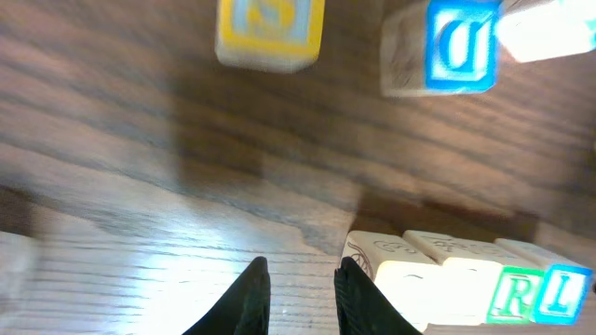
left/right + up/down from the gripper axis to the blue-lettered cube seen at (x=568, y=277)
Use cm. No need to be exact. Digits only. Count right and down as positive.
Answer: (13, 4)
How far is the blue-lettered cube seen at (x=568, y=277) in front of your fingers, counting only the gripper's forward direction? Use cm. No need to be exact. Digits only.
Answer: 4
